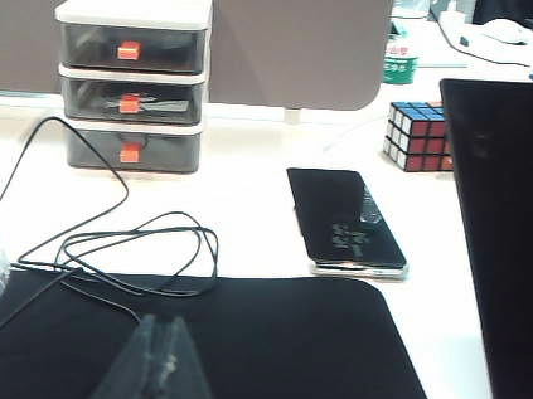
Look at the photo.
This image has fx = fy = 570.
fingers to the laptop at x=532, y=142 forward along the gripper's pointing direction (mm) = 228
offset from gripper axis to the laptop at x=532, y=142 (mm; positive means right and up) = 192, -110
